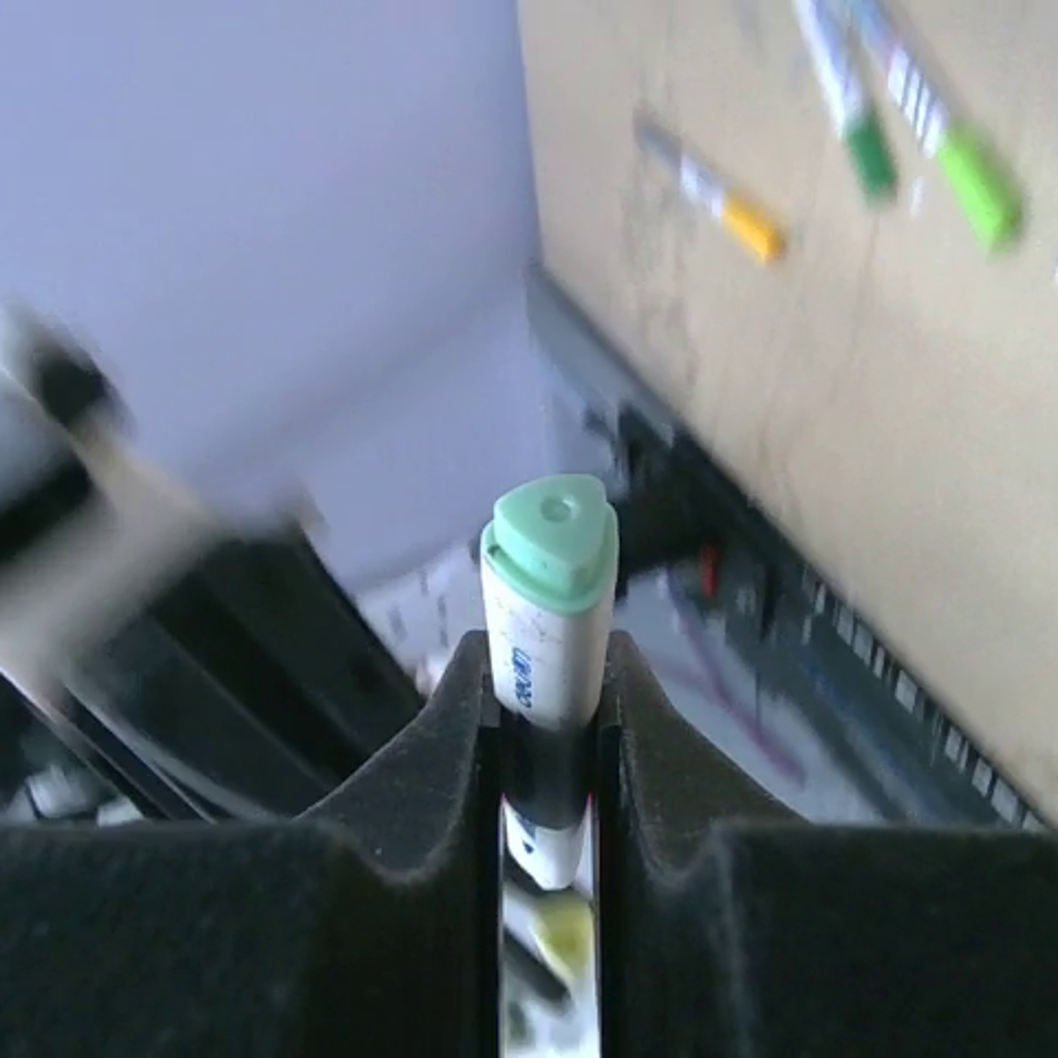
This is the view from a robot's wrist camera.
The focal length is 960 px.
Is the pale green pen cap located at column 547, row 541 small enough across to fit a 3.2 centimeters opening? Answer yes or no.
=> Yes
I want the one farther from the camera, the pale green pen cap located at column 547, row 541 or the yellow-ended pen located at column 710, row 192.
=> The yellow-ended pen
